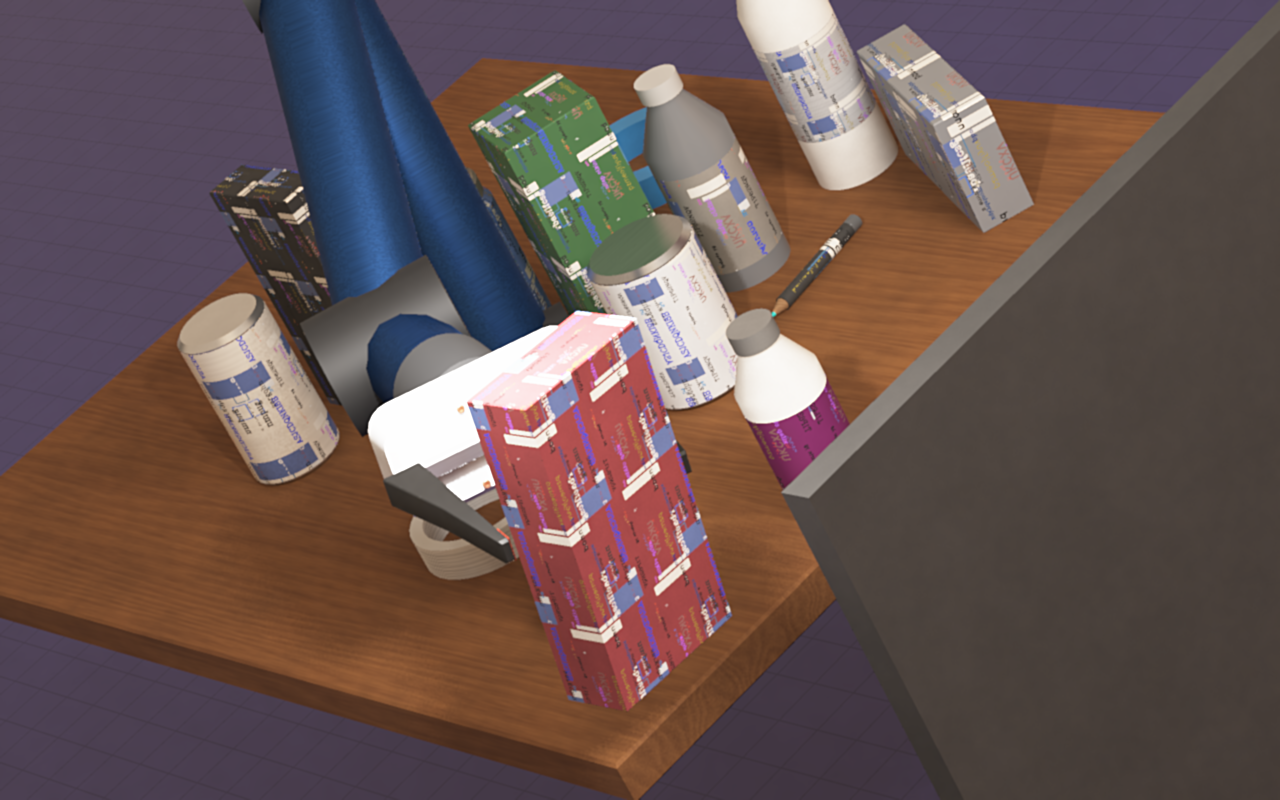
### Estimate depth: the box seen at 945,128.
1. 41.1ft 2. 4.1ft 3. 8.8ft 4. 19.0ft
3

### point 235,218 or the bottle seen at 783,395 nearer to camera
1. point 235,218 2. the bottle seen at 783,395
2

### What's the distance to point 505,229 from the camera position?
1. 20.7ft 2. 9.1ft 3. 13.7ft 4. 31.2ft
2

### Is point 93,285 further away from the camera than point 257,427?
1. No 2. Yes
2

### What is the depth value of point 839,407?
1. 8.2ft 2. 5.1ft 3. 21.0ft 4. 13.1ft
1

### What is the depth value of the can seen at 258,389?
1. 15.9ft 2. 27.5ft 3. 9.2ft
3

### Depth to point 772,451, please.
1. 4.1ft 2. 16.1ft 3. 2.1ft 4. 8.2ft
4

